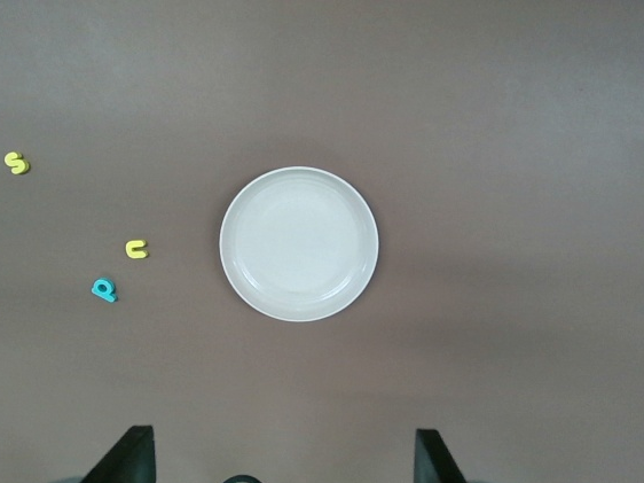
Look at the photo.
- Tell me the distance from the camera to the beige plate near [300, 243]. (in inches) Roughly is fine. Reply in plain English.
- The camera's distance to the beige plate near [300, 243] comes out to 23 inches.
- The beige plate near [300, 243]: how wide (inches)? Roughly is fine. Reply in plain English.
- The real width of the beige plate near [300, 243] is roughly 8 inches.
